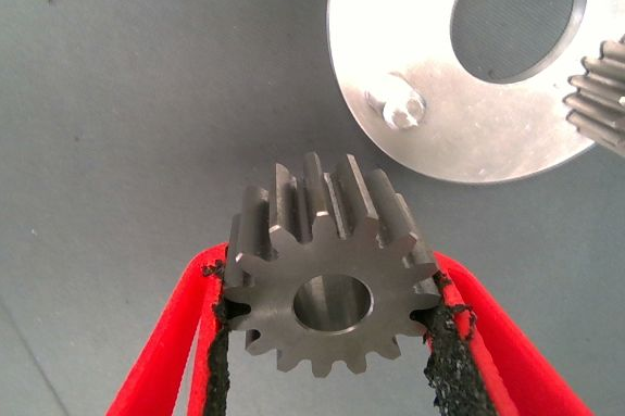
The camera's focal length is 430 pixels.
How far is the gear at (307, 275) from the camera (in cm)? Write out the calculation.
Physical size ≈ 3.8 cm
Edge pixels: (235, 313), (413, 221)
Size in the image = √((413 - 235)² + (313 - 221)²) = 200 px
Depth = focal length × physical size / size in the image = 430 × 3.8 / 200 = 8.2 cm
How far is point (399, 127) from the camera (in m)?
0.161
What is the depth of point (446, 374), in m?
0.075
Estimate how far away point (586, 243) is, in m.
0.212
